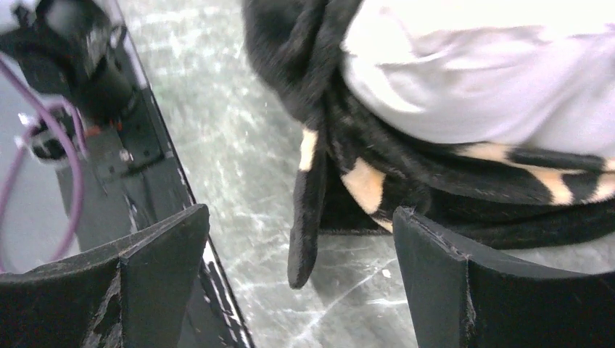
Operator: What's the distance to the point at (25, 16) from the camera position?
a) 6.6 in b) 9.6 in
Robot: b) 9.6 in
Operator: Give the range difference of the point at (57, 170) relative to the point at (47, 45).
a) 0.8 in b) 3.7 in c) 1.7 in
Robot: b) 3.7 in
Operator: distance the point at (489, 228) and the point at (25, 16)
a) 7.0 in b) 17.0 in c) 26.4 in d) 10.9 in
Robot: b) 17.0 in
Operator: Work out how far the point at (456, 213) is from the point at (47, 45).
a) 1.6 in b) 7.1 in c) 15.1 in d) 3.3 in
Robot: c) 15.1 in
